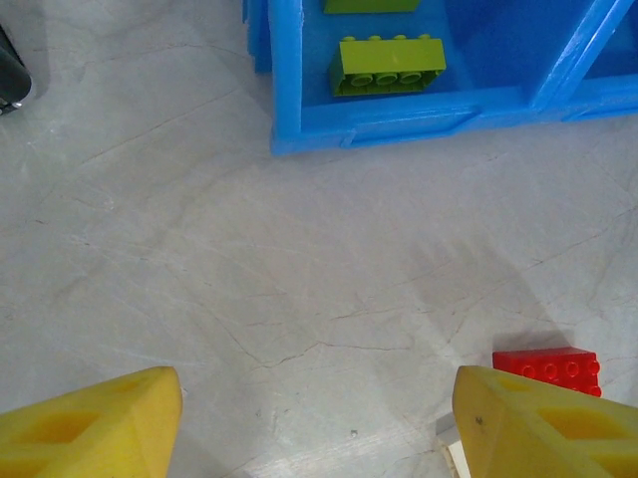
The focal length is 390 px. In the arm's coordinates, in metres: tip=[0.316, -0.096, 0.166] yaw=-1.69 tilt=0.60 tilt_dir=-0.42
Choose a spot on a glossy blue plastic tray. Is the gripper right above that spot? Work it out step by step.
Glossy blue plastic tray: at (530, 60)
Spot straight below the gripper: (266, 326)
Offset right in the image ~ 0.136 m
Offset up in the image ~ 0.144 m
Image right, in the arm's axes = (cos(yaw), sin(yaw)) = (cos(-1.69), sin(-1.69)) = (-0.119, -0.993)
Image up, in the arm's axes = (-sin(yaw), cos(yaw)) = (0.993, -0.119)
Move = offset right * image right + offset up * image up = 0.136 * (-0.119, -0.993) + 0.144 * (0.993, -0.119) = (0.127, -0.152) m
New position = tip + move = (0.316, -0.096) + (0.127, -0.152) = (0.443, -0.248) m
Length of the move = sqrt(0.127**2 + (-0.152)**2) = 0.198 m
Lined up (within 0.02 m)? 0.198 >= 0.02, so no
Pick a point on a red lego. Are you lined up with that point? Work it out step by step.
Red lego: at (568, 367)
Spot straight below the gripper: (266, 326)
Offset right in the image ~ 0.192 m
Offset up in the image ~ -0.030 m
Image right, in the arm's axes = (cos(yaw), sin(yaw)) = (cos(-1.69), sin(-1.69)) = (-0.119, -0.993)
Image up, in the arm's axes = (-sin(yaw), cos(yaw)) = (0.993, -0.119)
Move = offset right * image right + offset up * image up = 0.192 * (-0.119, -0.993) + (-0.030) * (0.993, -0.119) = (-0.053, -0.187) m
New position = tip + move = (0.316, -0.096) + (-0.053, -0.187) = (0.263, -0.283) m
Length of the move = sqrt((-0.053)**2 + (-0.187)**2) = 0.194 m
Lined up (within 0.02 m)? 0.194 >= 0.02, so no
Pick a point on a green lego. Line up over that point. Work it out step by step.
Green lego: at (373, 65)
Spot straight below the gripper: (266, 326)
Offset right in the image ~ 0.058 m
Offset up in the image ~ 0.152 m
Image right, in the arm's axes = (cos(yaw), sin(yaw)) = (cos(-1.69), sin(-1.69)) = (-0.119, -0.993)
Image up, in the arm's axes = (-sin(yaw), cos(yaw)) = (0.993, -0.119)
Move = offset right * image right + offset up * image up = 0.058 * (-0.119, -0.993) + 0.152 * (0.993, -0.119) = (0.144, -0.076) m
New position = tip + move = (0.316, -0.096) + (0.144, -0.076) = (0.460, -0.172) m
Length of the move = sqrt(0.144**2 + (-0.076)**2) = 0.163 m
Already lined up (within 0.02 m)? 0.163 >= 0.02, so no
